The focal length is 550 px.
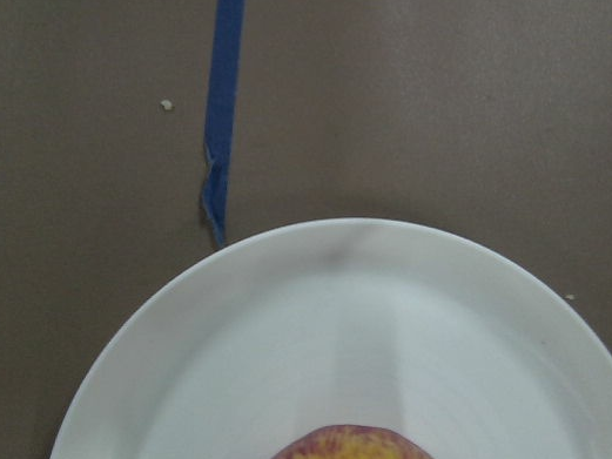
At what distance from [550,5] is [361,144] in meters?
0.098

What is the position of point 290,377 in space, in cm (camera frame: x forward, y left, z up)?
(18.9, 0.5, -5.2)

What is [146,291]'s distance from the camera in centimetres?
20.0

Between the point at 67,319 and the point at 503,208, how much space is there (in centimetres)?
16.8

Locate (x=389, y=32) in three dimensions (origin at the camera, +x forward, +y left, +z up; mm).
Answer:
(218, -33, 78)

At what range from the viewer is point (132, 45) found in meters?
0.214

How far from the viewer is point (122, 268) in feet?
0.660

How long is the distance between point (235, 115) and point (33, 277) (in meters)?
0.096

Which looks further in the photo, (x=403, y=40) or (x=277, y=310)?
(x=403, y=40)

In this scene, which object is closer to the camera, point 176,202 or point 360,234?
point 360,234

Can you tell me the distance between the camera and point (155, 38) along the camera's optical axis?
0.705 ft

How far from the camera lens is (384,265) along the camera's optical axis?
190mm

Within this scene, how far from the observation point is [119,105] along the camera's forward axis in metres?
0.211

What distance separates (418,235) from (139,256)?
0.102m

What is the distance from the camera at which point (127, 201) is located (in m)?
0.205

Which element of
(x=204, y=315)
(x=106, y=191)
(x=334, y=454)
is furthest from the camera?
(x=106, y=191)

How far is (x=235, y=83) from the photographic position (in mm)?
213

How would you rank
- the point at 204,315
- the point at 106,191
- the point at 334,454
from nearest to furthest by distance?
the point at 334,454 < the point at 204,315 < the point at 106,191

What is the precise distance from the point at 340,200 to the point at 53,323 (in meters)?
0.114

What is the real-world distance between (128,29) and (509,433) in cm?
20.5

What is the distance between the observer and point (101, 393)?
0.583ft

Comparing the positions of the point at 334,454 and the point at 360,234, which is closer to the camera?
the point at 334,454

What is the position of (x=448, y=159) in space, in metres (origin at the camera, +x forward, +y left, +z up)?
(0.212, -0.055, 0.027)
